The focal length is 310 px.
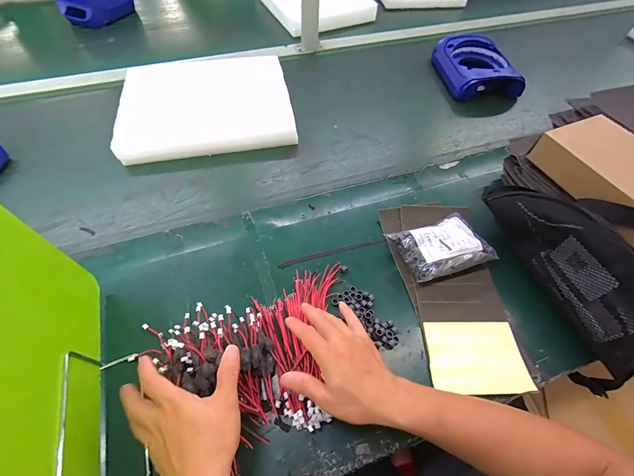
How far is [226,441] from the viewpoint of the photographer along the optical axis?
0.279 m

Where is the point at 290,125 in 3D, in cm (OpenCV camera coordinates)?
(-5.4, -23.0, 62.8)

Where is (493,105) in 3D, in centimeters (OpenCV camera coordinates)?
(44.5, -33.4, 77.4)

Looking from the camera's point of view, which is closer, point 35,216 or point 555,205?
point 555,205

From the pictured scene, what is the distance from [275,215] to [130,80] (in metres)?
0.468

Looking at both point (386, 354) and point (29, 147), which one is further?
point (29, 147)

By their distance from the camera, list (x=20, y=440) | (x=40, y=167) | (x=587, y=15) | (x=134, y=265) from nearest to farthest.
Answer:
(x=20, y=440) → (x=134, y=265) → (x=40, y=167) → (x=587, y=15)

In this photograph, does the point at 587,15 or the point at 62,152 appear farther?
the point at 587,15

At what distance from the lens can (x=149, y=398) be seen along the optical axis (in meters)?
0.306

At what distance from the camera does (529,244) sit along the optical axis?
45.7cm

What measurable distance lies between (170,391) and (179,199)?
1.155ft

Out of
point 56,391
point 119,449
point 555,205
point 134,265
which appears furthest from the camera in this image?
point 134,265

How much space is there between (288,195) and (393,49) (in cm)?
55.9

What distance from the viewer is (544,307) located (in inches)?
17.36

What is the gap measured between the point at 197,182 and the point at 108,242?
17.8 cm

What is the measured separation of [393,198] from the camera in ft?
1.864

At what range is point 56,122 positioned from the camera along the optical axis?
2.140ft

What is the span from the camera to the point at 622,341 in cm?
38.9

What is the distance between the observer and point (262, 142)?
62.8 cm

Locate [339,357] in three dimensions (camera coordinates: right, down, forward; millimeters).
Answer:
(24, 124, 319)

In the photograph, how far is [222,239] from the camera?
1.663 ft

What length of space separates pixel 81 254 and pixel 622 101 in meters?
0.933

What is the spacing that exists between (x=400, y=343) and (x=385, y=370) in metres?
0.093
